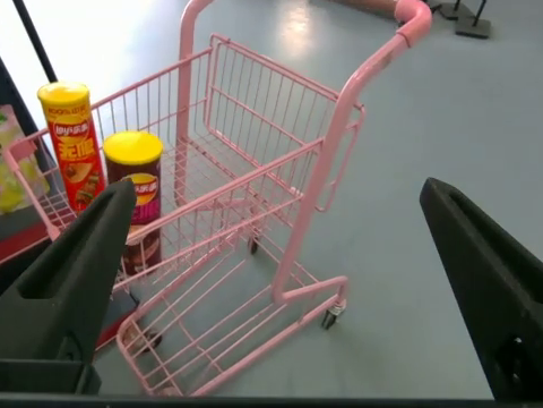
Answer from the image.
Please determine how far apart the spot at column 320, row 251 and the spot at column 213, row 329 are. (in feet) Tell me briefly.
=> About 1.6 ft.
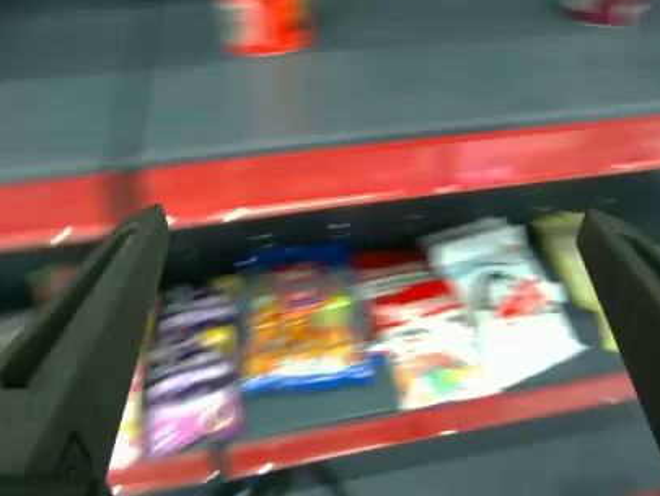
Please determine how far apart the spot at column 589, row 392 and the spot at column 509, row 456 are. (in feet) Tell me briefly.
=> About 1.2 ft.
